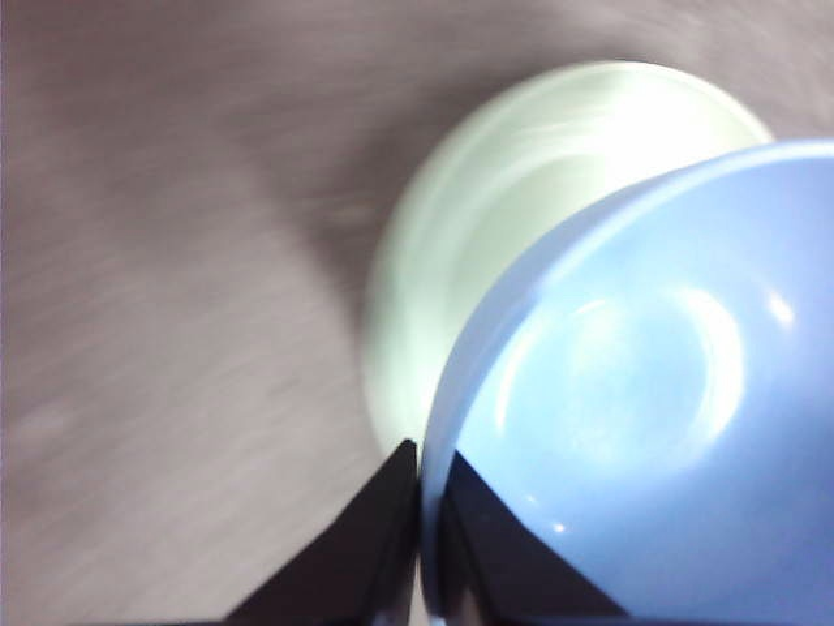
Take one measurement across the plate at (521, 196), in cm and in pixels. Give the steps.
Actual size: about 16.6 cm
Edges: (361, 352), (684, 73)
Apparent size = sqrt((684 - 361)^2 + (352 - 73)^2) = 427 px
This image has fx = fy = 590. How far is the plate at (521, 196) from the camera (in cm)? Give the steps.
Distance from the camera = focal length * actual size / apparent size = 590 * 16.6 / 427 = 22.9 cm
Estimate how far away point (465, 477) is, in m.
0.102
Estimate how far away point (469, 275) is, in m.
0.241
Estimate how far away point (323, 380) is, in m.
0.231
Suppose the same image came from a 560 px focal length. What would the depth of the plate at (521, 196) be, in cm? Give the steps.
Distance from the camera = focal length * actual size / apparent size = 560 * 16.6 / 427 = 21.8 cm
